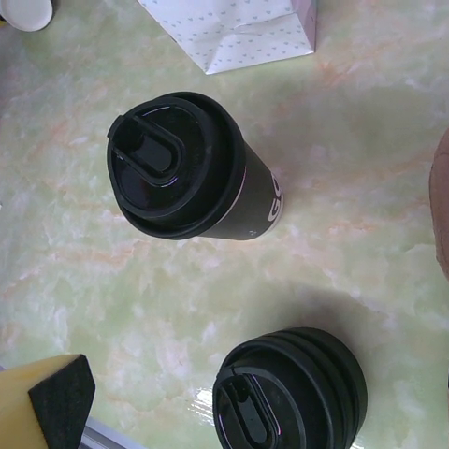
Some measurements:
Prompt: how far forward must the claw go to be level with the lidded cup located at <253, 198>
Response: 14.9 cm.

